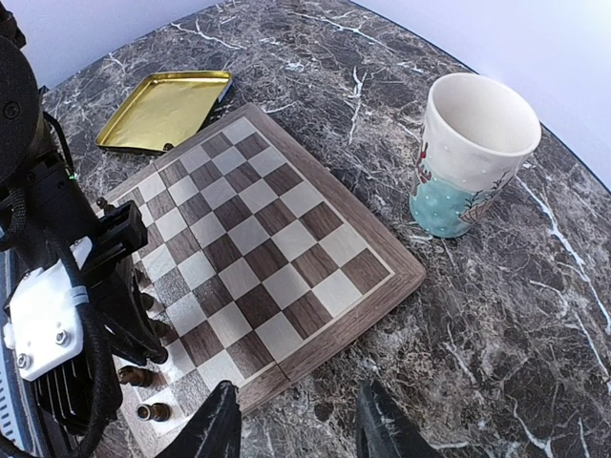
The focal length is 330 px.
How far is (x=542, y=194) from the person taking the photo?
0.32 meters

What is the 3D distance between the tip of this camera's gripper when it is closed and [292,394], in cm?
17.8

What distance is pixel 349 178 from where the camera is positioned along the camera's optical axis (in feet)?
1.16

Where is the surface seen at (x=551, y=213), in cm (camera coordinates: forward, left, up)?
(30.6, -30.1, 2.0)

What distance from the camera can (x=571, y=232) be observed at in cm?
29.1

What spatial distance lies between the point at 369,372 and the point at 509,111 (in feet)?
0.82

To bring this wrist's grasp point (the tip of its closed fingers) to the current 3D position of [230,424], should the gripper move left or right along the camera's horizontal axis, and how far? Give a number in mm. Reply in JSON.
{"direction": "left", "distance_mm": 20}

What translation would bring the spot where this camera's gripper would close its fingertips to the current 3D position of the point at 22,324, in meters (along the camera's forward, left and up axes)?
(0.016, 0.126, 0.008)

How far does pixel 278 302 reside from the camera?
0.863 feet

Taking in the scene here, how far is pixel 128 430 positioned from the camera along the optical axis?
0.780ft

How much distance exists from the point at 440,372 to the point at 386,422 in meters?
0.22

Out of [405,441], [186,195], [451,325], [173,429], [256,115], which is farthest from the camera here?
[256,115]

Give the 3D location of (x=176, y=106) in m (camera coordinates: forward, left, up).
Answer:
(0.446, 0.181, 0.185)

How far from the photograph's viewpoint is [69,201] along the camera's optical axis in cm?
15.1

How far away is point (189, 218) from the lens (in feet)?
1.03

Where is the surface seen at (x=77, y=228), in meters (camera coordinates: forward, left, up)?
(0.156, 0.123, 0.001)

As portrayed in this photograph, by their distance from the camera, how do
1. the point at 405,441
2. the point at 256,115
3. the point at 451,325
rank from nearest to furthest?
the point at 405,441
the point at 451,325
the point at 256,115

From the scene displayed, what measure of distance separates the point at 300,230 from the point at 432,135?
0.459 feet

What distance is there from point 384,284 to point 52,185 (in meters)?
0.24

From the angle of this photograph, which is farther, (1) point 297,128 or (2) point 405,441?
(1) point 297,128

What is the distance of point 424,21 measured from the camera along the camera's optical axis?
494mm

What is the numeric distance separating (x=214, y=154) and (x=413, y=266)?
0.24 meters

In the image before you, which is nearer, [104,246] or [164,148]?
[104,246]

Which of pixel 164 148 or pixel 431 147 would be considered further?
pixel 164 148

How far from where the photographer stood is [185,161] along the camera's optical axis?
0.35m

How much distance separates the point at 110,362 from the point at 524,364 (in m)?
0.32

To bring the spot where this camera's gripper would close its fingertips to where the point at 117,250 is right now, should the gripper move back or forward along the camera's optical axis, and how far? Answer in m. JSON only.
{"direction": "forward", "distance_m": 0.068}
